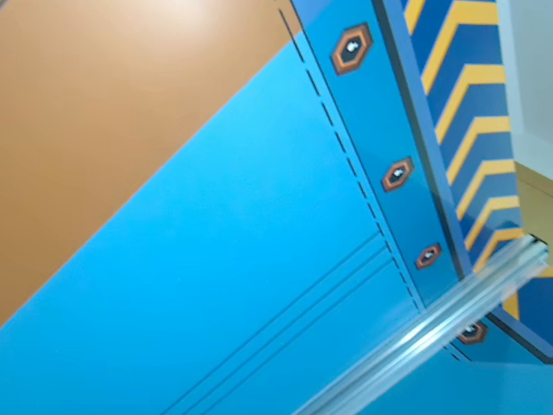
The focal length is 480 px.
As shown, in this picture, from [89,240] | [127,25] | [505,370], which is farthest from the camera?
[505,370]

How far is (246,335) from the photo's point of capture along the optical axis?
26.99 inches

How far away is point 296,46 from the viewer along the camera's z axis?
50.2cm

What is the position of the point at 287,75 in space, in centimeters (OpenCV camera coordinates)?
(0.4, -11.7, 51.1)

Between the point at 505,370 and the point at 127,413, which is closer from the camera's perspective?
the point at 127,413

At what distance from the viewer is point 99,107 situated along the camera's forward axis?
409mm

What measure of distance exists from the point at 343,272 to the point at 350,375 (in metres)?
0.22

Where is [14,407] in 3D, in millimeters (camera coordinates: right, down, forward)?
(-319, 233, 517)

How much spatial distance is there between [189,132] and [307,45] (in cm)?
13.3

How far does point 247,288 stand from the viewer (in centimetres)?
63.8

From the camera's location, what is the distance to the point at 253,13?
0.46 metres

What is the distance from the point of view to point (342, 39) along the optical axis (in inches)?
20.79

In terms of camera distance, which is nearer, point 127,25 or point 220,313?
point 127,25

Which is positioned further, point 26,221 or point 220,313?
point 220,313

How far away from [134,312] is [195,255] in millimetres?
98

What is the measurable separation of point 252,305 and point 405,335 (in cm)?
31.3

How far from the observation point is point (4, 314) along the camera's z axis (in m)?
0.45

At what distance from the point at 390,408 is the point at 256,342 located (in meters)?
0.27

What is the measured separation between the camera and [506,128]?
2.431 feet

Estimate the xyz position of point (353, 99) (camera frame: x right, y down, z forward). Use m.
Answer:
(0.070, -0.102, 0.575)

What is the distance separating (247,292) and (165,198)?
0.20 m

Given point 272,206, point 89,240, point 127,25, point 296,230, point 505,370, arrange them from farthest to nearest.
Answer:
1. point 505,370
2. point 296,230
3. point 272,206
4. point 89,240
5. point 127,25

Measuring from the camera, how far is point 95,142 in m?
0.42
